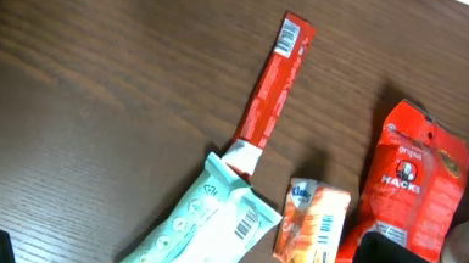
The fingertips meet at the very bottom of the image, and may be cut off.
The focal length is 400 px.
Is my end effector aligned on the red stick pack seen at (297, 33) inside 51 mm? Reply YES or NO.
NO

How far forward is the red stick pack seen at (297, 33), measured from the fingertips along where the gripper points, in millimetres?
280

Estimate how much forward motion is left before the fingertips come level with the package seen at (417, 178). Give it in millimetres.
204

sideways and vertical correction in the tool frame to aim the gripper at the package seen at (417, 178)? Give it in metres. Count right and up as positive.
(0.201, -0.124)

